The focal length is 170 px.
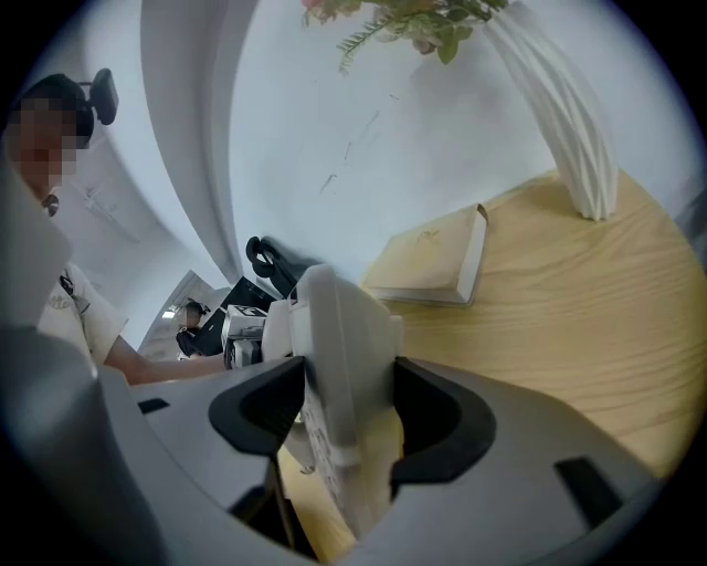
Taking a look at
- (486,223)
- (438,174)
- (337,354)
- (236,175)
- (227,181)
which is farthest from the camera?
(227,181)

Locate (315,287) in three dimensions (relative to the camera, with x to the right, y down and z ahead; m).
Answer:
(-0.017, 0.005, 0.078)

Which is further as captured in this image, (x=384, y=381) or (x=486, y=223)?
(x=486, y=223)

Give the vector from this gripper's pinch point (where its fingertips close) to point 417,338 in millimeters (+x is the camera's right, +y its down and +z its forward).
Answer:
(98, 32, 109)

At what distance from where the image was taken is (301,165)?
1.196 feet

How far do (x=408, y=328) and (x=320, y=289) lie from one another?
0.664 ft

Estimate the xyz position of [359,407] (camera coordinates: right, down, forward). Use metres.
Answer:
(0.004, 0.064, 0.070)

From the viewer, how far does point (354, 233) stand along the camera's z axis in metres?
0.488

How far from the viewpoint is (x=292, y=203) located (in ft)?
1.644

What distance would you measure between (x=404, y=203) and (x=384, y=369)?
1.132 feet

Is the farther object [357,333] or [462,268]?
[462,268]

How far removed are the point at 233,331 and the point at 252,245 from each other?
608 millimetres

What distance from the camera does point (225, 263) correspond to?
1526 mm

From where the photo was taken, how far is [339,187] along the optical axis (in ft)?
1.238

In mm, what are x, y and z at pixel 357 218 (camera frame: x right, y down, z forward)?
(16, -160, 435)

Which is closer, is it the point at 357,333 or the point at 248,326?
the point at 357,333

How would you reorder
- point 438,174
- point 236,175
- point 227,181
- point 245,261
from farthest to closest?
point 245,261 → point 227,181 → point 236,175 → point 438,174

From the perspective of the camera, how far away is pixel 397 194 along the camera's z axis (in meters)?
0.327

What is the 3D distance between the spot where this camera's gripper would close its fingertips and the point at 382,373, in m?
0.035

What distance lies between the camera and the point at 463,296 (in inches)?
6.99

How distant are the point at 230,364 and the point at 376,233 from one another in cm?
42.8

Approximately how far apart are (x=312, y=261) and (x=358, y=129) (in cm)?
58.4

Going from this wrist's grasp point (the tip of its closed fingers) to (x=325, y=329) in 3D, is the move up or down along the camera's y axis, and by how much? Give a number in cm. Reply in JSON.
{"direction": "up", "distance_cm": 2.9}

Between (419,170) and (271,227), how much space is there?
0.635m

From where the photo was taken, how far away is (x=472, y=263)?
18.7cm

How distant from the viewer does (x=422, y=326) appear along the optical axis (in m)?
0.220

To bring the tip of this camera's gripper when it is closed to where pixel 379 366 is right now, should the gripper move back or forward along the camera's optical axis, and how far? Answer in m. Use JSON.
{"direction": "back", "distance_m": 0.025}
